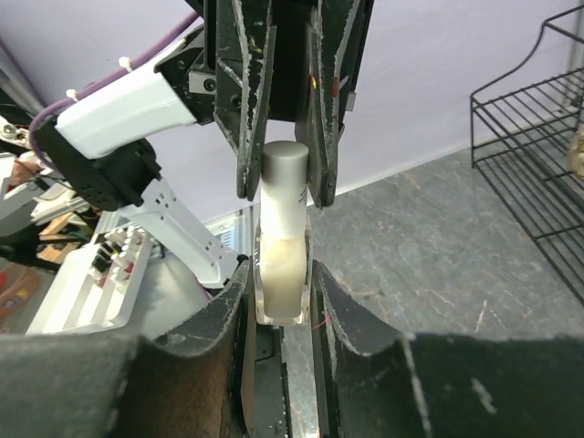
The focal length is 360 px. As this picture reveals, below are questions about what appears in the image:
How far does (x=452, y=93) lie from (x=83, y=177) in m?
0.717

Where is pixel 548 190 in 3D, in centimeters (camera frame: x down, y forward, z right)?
(-5.2, 62.9, 46.1)

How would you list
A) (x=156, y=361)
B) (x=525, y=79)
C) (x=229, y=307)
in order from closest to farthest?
(x=156, y=361), (x=229, y=307), (x=525, y=79)

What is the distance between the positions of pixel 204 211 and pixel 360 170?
1.334ft

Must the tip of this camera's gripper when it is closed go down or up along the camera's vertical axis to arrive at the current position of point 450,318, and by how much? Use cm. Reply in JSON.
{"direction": "down", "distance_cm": 13.2}

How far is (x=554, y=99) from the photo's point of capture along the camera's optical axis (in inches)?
30.04

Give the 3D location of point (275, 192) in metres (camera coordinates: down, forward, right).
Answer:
(-0.008, 0.113, -0.005)

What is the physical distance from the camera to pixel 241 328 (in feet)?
0.321

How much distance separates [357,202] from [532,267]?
0.352m

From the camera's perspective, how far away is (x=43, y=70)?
0.653 m

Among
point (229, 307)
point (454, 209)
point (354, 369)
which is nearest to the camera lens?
point (354, 369)

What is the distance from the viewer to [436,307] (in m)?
0.568

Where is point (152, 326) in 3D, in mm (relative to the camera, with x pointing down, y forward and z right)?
(231, 770, -298)

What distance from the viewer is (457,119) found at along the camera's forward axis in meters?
0.803

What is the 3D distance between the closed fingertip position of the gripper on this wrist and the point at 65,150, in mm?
356

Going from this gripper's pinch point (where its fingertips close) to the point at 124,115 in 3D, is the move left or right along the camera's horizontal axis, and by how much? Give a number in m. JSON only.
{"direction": "left", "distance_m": 0.162}

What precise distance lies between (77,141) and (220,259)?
0.262m

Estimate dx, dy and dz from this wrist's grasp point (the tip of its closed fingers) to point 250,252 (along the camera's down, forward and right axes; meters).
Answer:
(0.053, 0.660, -0.088)

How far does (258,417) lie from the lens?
55.5 centimetres

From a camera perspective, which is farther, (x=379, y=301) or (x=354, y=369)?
(x=379, y=301)

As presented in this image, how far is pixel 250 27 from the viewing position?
112 mm

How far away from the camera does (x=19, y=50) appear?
626 mm

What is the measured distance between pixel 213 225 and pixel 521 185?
68.9 cm

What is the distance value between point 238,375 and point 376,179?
0.767 metres

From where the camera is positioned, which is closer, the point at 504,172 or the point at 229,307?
the point at 229,307

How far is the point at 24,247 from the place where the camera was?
147.0cm

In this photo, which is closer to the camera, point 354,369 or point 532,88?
point 354,369
